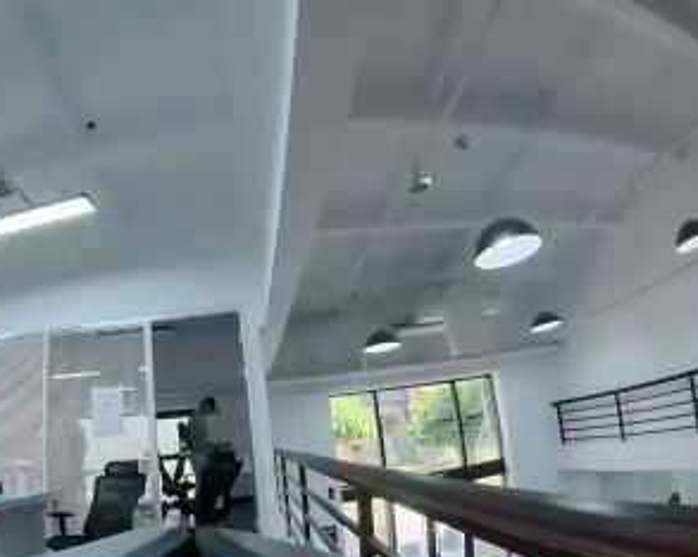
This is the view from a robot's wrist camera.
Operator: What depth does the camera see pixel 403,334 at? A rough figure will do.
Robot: That's 562 centimetres.
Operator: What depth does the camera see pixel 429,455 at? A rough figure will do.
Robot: That's 644 centimetres.
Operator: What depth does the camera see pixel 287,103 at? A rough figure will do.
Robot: That's 125 centimetres.
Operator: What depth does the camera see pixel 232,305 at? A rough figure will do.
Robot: That's 319 centimetres.
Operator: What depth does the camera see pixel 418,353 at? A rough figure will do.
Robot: That's 637 centimetres.
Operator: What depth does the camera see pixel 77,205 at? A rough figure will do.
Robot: That's 198 centimetres.
